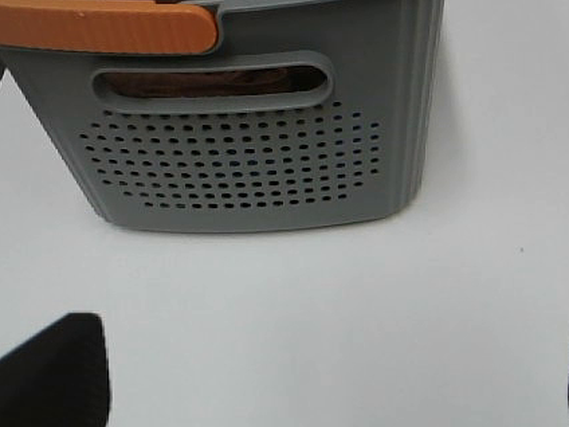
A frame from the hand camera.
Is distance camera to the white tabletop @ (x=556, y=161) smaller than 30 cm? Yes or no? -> No.
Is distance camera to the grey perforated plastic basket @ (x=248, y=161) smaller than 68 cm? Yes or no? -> Yes.
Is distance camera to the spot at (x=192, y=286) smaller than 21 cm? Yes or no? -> No.
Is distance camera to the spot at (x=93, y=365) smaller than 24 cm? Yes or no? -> Yes.
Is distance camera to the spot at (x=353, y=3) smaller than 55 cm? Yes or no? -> Yes.
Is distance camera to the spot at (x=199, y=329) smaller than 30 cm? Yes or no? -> No.
